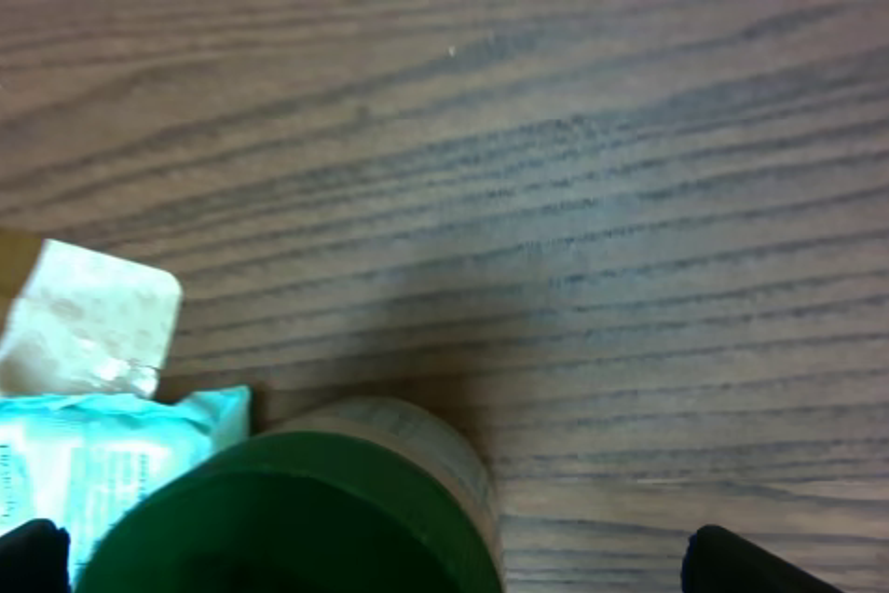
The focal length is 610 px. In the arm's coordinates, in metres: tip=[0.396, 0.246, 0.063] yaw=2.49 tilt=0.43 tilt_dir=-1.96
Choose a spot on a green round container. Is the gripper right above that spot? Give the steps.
Green round container: at (202, 586)
Spot straight below the gripper: (392, 555)
Offset right in the picture ≈ -0.018 m
Offset up in the picture ≈ 0.006 m (as if seen from straight overhead; perspective puts the point's pixel below the landing spot)
Picture right, in the arm's axes = (cos(yaw), sin(yaw)) = (cos(2.49), sin(2.49)) = (-0.795, 0.606)
Picture up, in the arm's axes = (-sin(yaw), cos(yaw)) = (-0.606, -0.795)
Move = offset right * picture right + offset up * picture up = -0.018 * (-0.795, 0.606) + 0.006 * (-0.606, -0.795) = (0.011, -0.016) m
New position = tip + move = (0.396, 0.246) + (0.011, -0.016) = (0.407, 0.230) m
Distance to move = sqrt(0.011^2 + (-0.016)^2) = 0.019 m
Lined up (within 0.02 m)? 0.019 < 0.02, so yes
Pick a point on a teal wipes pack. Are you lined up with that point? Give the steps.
Teal wipes pack: at (56, 457)
Spot straight below the gripper: (392, 555)
Offset right in the picture ≈ -0.083 m
Offset up in the picture ≈ 0.005 m
Picture right, in the arm's axes = (cos(yaw), sin(yaw)) = (cos(2.49), sin(2.49)) = (-0.795, 0.606)
Picture up, in the arm's axes = (-sin(yaw), cos(yaw)) = (-0.606, -0.795)
Move = offset right * picture right + offset up * picture up = -0.083 * (-0.795, 0.606) + 0.005 * (-0.606, -0.795) = (0.063, -0.054) m
New position = tip + move = (0.396, 0.246) + (0.063, -0.054) = (0.459, 0.192) m
Distance to move = sqrt(0.063^2 + (-0.054)^2) = 0.083 m
Lined up (within 0.02 m)? 0.083 >= 0.02, so no
